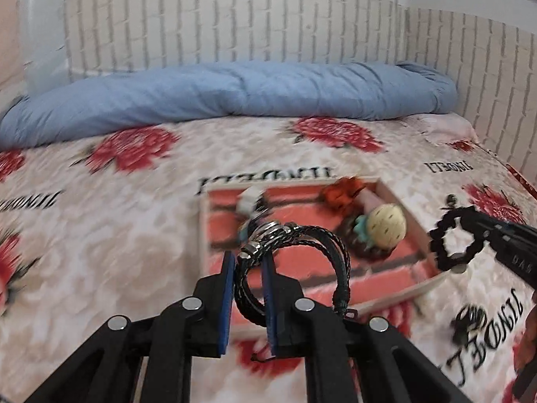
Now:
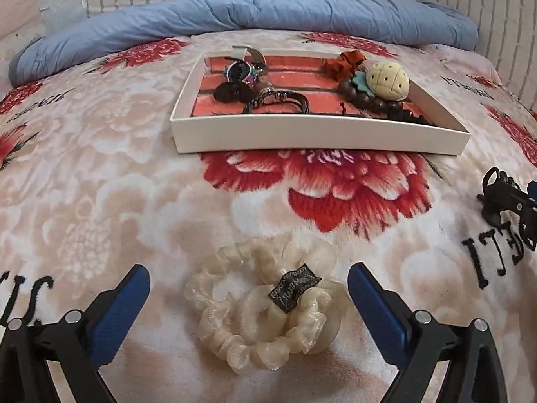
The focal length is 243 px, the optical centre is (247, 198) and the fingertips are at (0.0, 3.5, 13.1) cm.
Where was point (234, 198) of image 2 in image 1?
[267, 385]
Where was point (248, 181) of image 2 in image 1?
[275, 368]
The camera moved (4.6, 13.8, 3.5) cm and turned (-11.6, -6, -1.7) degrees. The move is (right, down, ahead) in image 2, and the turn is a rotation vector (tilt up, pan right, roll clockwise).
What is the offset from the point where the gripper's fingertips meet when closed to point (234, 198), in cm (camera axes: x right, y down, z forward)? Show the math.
In image 1: (267, 385)
Lens distortion: too large to triangulate
Estimated depth ≈ 17.6 cm
Right of the camera = (x − centre x) × depth / focal length = (234 − 247) × 17.6 / 243 = -0.9 cm
Down from the camera = (y − centre y) × depth / focal length = (198 − 198) × 17.6 / 243 = 0.0 cm
Offset = (right, down, depth) − fingertips = (-0.9, 0.0, 17.6) − (0.0, 3.5, 13.1) = (-0.9, -3.5, 4.5) cm
Between the fingers? no
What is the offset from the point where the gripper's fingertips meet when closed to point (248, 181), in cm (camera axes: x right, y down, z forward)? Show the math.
In image 1: (275, 368)
Lens distortion: too large to triangulate
Estimated depth ≈ 18.7 cm
Right of the camera = (x − centre x) × depth / focal length = (248 − 247) × 18.7 / 243 = 0.1 cm
Down from the camera = (y − centre y) × depth / focal length = (181 − 198) × 18.7 / 243 = -1.3 cm
Offset = (right, down, depth) − fingertips = (0.1, -1.3, 18.7) − (0.0, 3.5, 13.1) = (0.1, -4.8, 5.6) cm
Between the fingers? no
